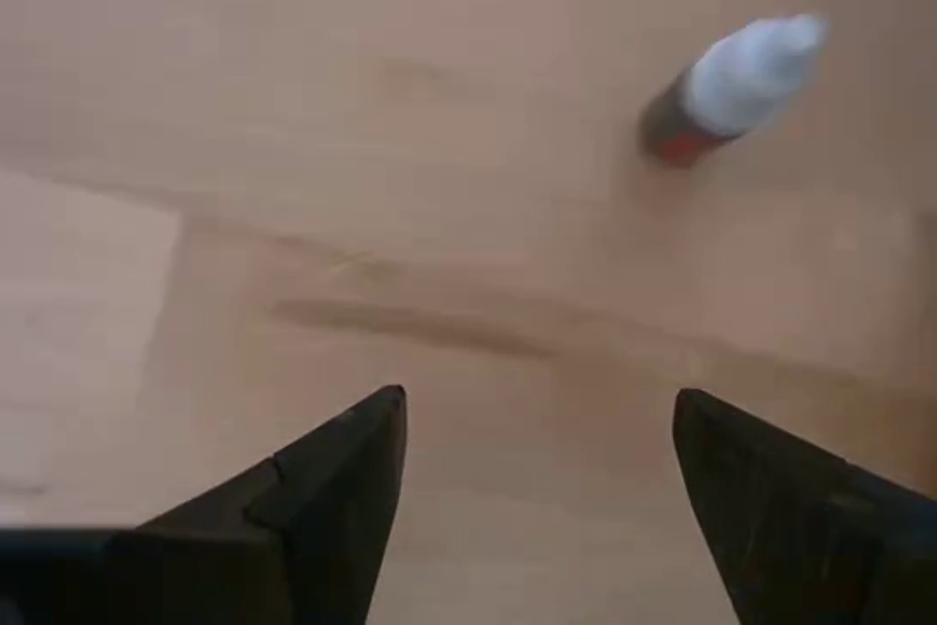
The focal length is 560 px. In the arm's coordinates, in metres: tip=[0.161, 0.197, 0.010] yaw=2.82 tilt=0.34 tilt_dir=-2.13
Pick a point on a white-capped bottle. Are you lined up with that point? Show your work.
White-capped bottle: pixel (731, 87)
Going straight down, the gripper lands at: (527, 386)
Gap right in the image ≈ 0.034 m
Gap up in the image ≈ 0.061 m
Image right, in the arm's axes = (cos(yaw), sin(yaw)) = (cos(2.82), sin(2.82)) = (-0.949, 0.316)
Image up, in the arm's axes = (-sin(yaw), cos(yaw)) = (-0.316, -0.949)
Move = gap right × image right + gap up × image up = 0.034 × (-0.949, 0.316) + 0.061 × (-0.316, -0.949) = (-0.052, -0.047) m
Goal = tip + move = (0.161, 0.197) + (-0.052, -0.047) = (0.109, 0.150) m
Distance to move = √((-0.052)² + (-0.047)²) = 0.070 m
Lined up (within 0.02 m)? 0.070 ≥ 0.02, so no
